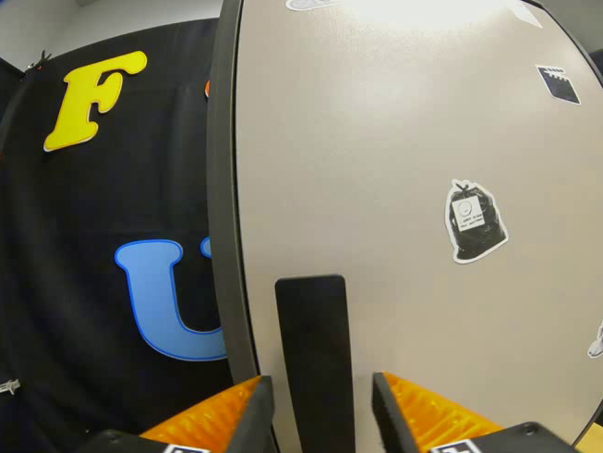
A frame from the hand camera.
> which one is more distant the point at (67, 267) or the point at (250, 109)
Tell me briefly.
The point at (67, 267) sits farther back.
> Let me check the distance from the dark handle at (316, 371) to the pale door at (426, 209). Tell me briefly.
Somewhere around 10.8 centimeters.
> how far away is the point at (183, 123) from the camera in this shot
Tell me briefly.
Somewhere near 55.0 centimeters.
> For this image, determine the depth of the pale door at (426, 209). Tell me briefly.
Estimated at 14.3 centimeters.
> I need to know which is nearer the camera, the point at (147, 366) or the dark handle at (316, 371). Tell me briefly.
The dark handle at (316, 371) is the nearer one.
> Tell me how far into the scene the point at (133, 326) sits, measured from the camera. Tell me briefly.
It's 49.8 centimeters away.
